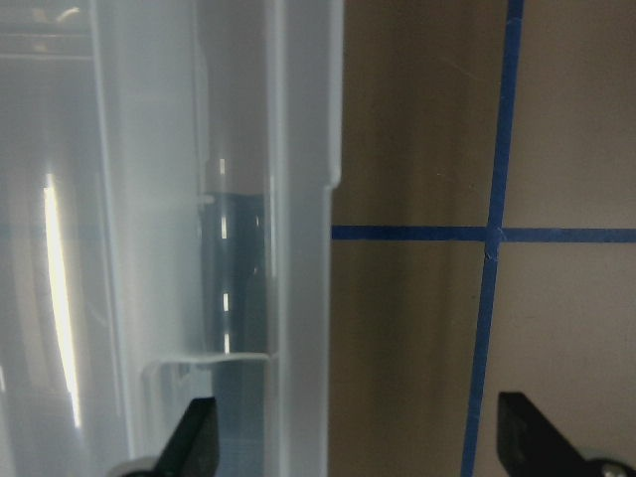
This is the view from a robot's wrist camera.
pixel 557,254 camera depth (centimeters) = 32.0
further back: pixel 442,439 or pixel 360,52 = pixel 442,439
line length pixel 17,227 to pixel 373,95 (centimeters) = 24.4
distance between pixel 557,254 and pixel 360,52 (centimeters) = 19.3
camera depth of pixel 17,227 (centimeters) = 29.6
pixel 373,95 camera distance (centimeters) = 29.1
